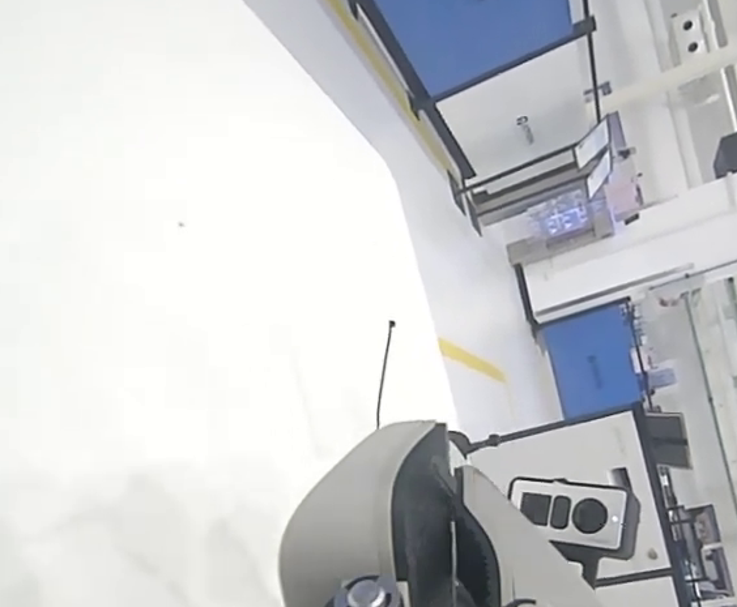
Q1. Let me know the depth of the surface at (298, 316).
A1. ~17.1 in

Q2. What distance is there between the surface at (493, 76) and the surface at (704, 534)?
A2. ~133.1 in

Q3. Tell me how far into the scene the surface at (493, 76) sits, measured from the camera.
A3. ~127.4 in

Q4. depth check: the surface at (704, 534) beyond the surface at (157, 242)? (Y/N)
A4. Y

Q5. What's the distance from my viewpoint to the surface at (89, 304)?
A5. ~10.7 in

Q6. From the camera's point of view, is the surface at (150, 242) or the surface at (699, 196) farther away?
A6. the surface at (699, 196)

